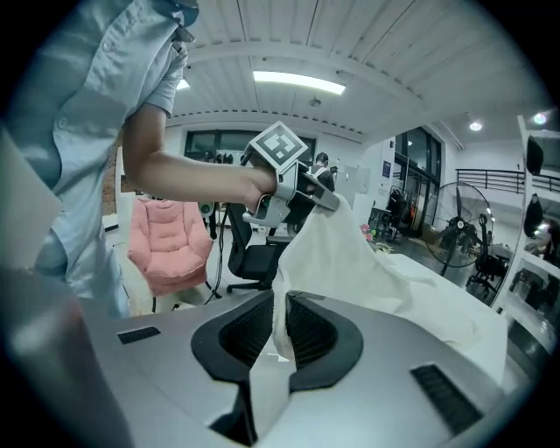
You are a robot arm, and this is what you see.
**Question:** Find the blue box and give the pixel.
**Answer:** not in the image

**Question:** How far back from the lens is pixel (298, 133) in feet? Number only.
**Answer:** 9.5

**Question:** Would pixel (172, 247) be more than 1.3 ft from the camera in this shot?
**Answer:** yes

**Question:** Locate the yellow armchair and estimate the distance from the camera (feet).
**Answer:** no yellow armchair in view

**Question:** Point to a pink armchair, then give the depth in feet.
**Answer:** (171, 246), 3.2 ft

